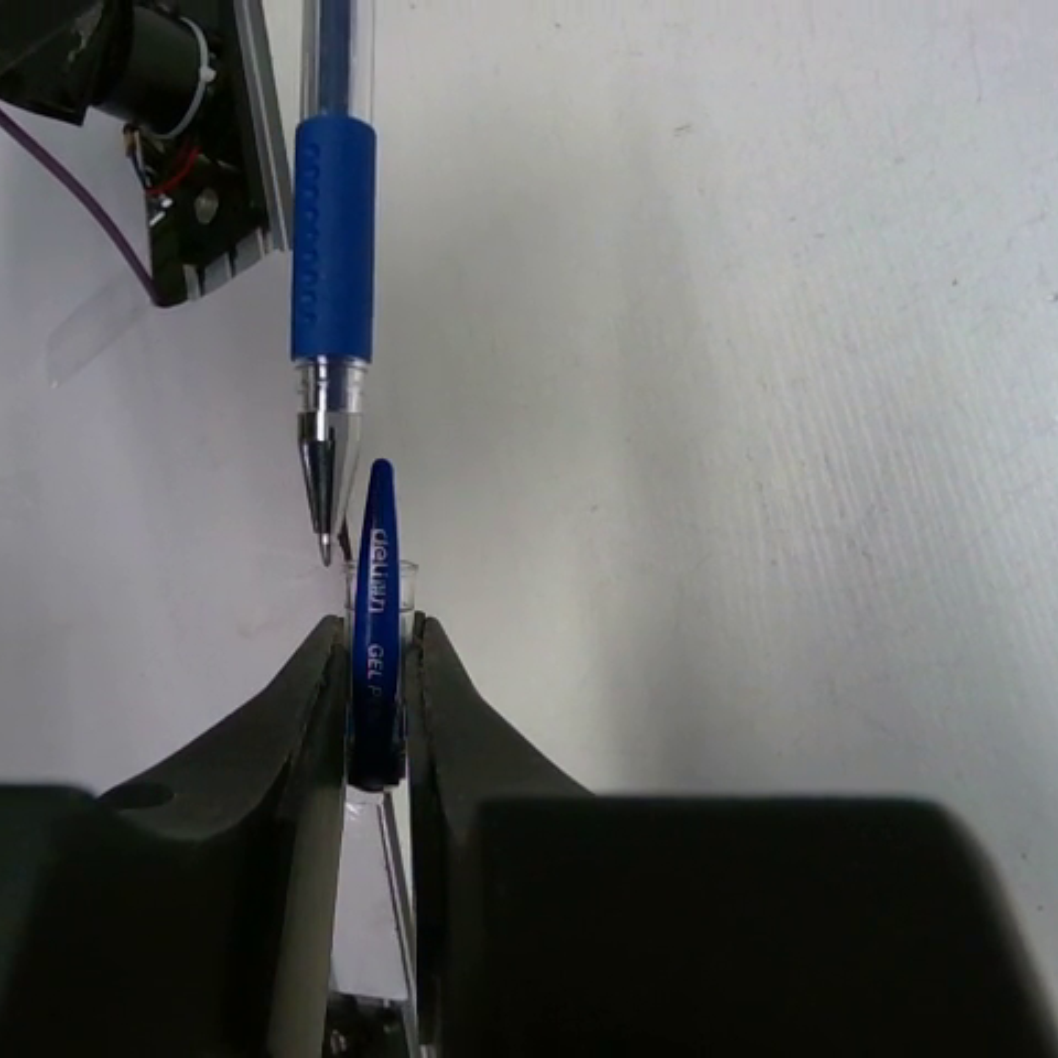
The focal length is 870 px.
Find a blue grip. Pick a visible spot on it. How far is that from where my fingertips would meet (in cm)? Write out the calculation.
Where the fingertips would meet: at (382, 638), depth ≈ 14.9 cm
Blue grip: at (333, 263), depth ≈ 10.3 cm
Ahead = object depth − fingertip depth = 10.3 − 14.9 = -4.6 cm
Right of the fingertips ≈ -0.4 cm
Down from the fingertips ≈ -5.0 cm
Total distance = √(ahead² + right² + down²) = √((-4.6)² + (-0.4)² + (-5.0)²) = 6.8 cm
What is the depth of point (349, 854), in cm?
42.1
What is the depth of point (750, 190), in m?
0.302
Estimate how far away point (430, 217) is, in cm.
39.6
